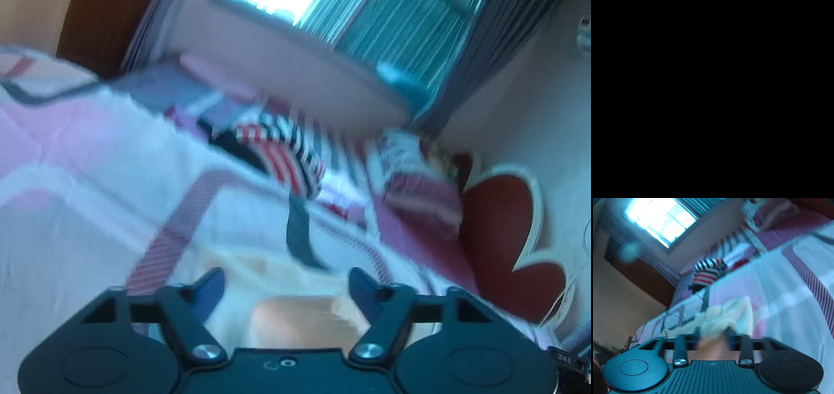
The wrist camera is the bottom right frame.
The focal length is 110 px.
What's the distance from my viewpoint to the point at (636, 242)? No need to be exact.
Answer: Close to 140 cm.
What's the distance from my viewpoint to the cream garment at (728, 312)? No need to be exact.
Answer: Close to 19 cm.
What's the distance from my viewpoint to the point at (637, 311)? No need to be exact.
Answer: Close to 216 cm.
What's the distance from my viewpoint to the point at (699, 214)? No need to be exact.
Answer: Close to 130 cm.
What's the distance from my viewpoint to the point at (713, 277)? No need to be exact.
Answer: Close to 74 cm.
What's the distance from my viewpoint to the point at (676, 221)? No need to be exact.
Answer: Close to 145 cm.
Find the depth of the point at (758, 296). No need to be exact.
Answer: Approximately 18 cm.
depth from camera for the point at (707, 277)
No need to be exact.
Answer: I'd estimate 75 cm.
